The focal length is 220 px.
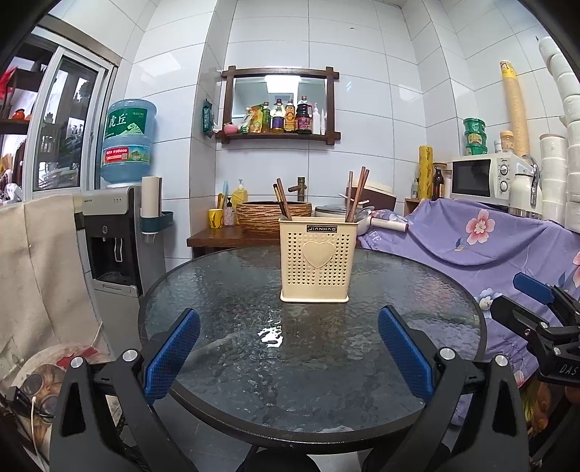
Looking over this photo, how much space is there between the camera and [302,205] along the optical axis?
1018mm

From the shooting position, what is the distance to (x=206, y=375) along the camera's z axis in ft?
0.73

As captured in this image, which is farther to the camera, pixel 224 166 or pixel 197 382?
pixel 224 166

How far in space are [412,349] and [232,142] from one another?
1.46 m

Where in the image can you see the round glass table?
(225,283)

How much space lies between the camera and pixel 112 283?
0.75 meters

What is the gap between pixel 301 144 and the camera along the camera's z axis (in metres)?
1.30

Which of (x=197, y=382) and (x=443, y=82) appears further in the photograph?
(x=443, y=82)

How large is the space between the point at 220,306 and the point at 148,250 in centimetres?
70.2

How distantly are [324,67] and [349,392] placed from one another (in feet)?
5.55

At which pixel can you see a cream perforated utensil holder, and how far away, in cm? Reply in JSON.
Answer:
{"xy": [314, 259], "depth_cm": 39.5}

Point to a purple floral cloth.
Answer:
(482, 246)

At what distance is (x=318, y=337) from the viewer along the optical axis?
0.31 meters

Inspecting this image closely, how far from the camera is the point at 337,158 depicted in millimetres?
1330

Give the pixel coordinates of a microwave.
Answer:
(482, 178)

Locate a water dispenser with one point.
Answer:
(118, 232)

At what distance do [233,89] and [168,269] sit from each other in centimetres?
121.8

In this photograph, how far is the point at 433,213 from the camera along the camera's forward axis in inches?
40.64

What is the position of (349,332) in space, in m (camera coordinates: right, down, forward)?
(0.094, 0.138, 0.321)

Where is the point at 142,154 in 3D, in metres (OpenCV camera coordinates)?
(-0.649, -0.398, 0.766)

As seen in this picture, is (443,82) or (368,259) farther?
(443,82)

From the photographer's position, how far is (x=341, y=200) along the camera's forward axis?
4.566 feet

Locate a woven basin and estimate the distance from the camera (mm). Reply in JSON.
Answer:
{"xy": [271, 215], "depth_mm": 969}
